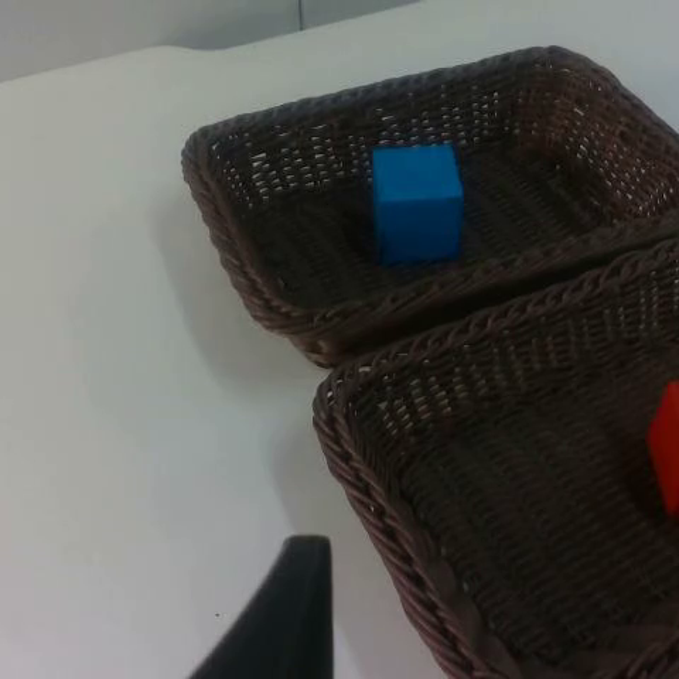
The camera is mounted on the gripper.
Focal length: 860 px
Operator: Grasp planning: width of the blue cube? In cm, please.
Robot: 5
